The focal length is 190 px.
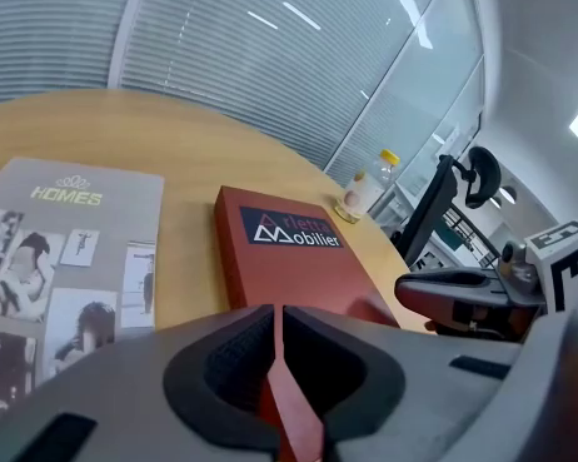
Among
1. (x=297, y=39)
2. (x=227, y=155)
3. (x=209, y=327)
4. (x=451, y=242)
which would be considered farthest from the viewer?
(x=451, y=242)

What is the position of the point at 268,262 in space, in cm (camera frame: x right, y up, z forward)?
(-1.8, -2.7, 16.3)

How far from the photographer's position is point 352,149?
110.8cm

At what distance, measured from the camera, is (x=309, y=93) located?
2.305 ft

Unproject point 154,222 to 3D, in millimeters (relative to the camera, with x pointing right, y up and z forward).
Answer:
(-104, 5, 127)

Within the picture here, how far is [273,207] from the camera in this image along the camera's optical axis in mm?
227

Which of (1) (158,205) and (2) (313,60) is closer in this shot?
(1) (158,205)

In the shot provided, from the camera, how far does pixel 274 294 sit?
0.15 meters

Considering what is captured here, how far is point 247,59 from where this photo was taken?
49.2 centimetres

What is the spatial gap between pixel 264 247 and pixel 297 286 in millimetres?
45

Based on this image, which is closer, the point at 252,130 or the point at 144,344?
the point at 144,344

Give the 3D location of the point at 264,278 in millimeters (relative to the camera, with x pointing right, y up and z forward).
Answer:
(-19, -38, 149)

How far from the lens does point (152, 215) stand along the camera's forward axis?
129 mm

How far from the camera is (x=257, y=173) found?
14.08 inches

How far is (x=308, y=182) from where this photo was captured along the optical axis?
45.8 centimetres

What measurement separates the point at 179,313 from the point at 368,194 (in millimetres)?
367

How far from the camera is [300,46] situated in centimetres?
52.5

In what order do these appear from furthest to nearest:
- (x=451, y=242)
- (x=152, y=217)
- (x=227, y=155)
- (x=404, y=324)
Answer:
(x=451, y=242) → (x=227, y=155) → (x=404, y=324) → (x=152, y=217)

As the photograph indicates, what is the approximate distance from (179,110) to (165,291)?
514 mm

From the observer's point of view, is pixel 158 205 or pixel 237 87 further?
pixel 237 87

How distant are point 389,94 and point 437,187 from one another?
869 millimetres

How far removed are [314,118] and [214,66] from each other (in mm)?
511

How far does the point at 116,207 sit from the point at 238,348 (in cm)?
13.7
